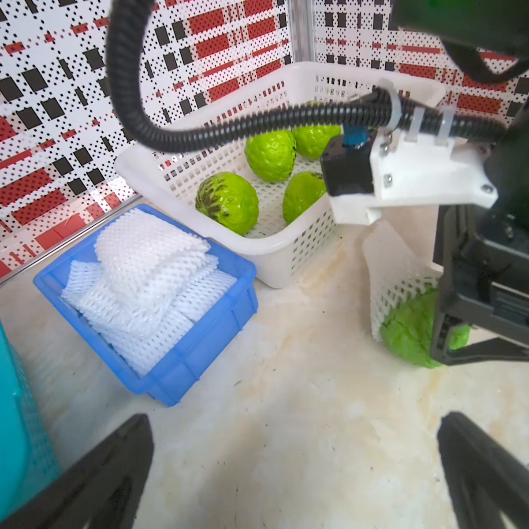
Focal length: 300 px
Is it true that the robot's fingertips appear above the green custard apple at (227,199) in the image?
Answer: no
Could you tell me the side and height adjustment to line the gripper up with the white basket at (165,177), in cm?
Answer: 16.9 centimeters to the left, 0.4 centimeters up
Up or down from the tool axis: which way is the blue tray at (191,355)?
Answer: down
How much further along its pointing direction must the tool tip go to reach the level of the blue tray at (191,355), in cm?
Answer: 12.4 centimeters
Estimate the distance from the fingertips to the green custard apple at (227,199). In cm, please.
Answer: 26.7 centimeters
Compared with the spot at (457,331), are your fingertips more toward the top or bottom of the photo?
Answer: bottom
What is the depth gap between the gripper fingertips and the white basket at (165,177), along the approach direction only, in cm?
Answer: 33.1 centimeters
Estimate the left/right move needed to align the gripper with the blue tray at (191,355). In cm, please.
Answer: 8.5 centimeters to the left
